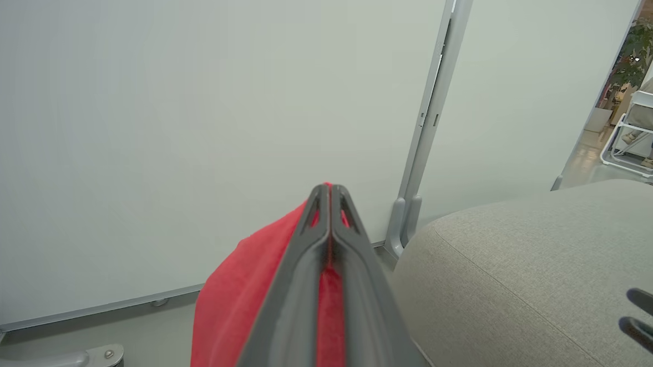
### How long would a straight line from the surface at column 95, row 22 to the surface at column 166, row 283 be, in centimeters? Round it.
51 centimeters

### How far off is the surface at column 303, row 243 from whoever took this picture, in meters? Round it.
0.08 meters

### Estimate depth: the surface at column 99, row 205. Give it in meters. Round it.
0.47 meters

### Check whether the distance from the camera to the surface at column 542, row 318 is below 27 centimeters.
no

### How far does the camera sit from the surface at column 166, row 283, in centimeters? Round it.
59 centimeters

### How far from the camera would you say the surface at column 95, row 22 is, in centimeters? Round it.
35 centimeters

